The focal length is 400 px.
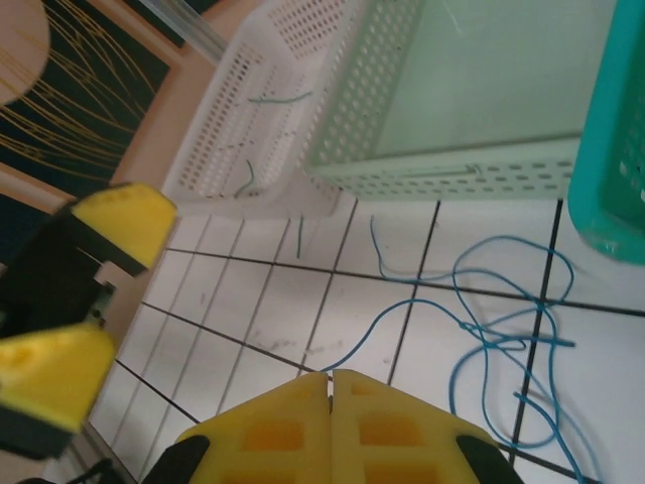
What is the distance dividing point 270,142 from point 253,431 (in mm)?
570

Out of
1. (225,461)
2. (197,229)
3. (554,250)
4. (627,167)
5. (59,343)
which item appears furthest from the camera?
(197,229)

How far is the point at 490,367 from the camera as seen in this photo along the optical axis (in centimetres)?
27.7

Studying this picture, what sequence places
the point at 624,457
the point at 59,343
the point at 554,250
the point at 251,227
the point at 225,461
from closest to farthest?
the point at 225,461, the point at 59,343, the point at 624,457, the point at 554,250, the point at 251,227

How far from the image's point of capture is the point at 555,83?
33.2cm

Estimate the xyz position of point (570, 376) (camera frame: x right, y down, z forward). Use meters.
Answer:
(0.154, 0.081, 0.245)

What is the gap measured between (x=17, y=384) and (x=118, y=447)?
48.5 centimetres

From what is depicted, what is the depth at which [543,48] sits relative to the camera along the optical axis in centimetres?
35.4

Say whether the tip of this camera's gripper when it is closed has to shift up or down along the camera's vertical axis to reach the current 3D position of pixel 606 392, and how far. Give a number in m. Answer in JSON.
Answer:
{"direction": "down", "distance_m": 0.051}

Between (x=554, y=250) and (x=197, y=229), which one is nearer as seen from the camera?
(x=554, y=250)

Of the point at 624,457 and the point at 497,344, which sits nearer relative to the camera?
the point at 624,457

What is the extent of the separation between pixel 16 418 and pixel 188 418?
350 mm

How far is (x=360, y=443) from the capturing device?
0.062 meters

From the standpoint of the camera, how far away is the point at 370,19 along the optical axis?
16.68 inches

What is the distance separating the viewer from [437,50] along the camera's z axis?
443mm

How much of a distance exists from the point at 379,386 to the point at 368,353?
0.899ft

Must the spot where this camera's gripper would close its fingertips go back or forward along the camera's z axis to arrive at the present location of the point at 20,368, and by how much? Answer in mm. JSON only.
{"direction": "forward", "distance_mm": 54}

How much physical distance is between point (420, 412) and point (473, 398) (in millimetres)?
237

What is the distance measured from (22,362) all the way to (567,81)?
405 millimetres

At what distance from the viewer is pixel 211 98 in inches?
22.58

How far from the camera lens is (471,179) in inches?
11.75

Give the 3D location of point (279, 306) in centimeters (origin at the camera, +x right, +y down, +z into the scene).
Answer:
(-4.8, 6.7, 44.5)

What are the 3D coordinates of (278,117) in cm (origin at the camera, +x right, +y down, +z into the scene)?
(-6.8, -20.0, 61.9)

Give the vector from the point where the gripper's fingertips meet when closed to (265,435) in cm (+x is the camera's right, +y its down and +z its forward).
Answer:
(-1.2, 0.0, -2.1)

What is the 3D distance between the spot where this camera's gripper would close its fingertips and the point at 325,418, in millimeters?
25

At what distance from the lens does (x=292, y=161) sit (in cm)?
35.5

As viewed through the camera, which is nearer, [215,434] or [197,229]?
[215,434]
